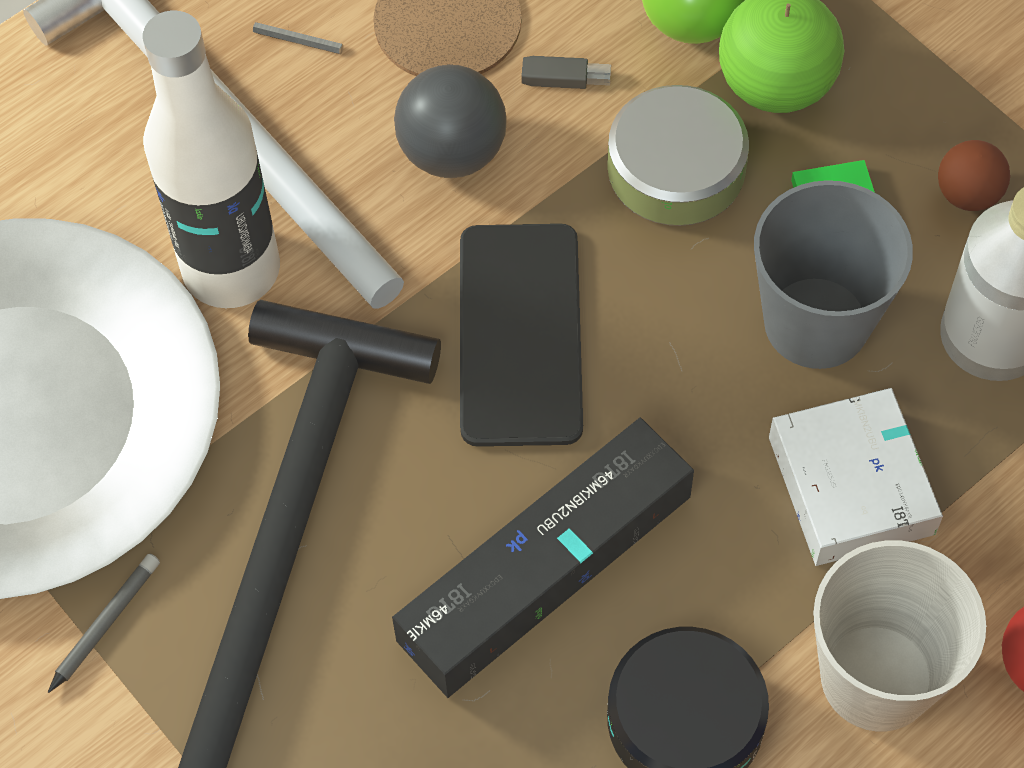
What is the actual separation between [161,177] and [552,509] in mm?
281

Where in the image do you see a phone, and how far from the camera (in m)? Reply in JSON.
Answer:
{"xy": [520, 335], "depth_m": 1.278}

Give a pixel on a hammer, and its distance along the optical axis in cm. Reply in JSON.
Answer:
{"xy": [292, 496], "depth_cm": 121.3}

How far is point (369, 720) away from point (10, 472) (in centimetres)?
25.8

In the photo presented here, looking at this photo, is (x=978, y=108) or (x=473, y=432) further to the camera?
(x=978, y=108)

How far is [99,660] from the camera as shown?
119.8 cm

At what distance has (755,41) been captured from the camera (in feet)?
4.284

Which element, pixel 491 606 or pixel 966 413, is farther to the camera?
pixel 966 413

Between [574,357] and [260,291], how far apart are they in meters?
0.194

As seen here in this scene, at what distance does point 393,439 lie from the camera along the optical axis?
1257 mm

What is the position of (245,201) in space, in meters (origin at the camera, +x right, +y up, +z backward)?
(-0.149, 0.102, -1.215)

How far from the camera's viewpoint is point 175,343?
4.176ft

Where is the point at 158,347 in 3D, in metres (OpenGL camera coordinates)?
(-0.208, 0.021, -1.276)

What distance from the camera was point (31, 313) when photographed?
51.01 inches

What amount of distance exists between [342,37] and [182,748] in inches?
18.87

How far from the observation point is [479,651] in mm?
1163

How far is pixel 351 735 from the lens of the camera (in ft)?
3.853

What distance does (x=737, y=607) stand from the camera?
120.5 cm
